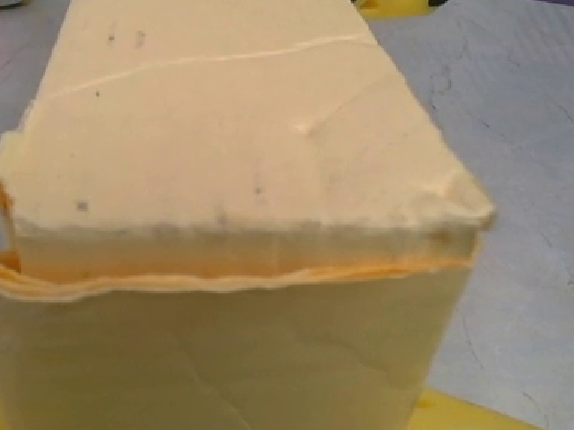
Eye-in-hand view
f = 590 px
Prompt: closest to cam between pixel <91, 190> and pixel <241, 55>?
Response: Pretty sure it's pixel <91, 190>.

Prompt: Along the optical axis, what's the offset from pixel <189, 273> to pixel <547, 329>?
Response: by 14.3 centimetres

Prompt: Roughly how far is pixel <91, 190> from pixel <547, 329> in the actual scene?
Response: I'd say 17.5 centimetres.

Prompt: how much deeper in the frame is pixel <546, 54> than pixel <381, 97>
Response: By about 31.0 centimetres.

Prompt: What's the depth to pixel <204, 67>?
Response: I'd estimate 6.5 centimetres.

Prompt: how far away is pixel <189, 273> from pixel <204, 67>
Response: My estimate is 2.8 centimetres.

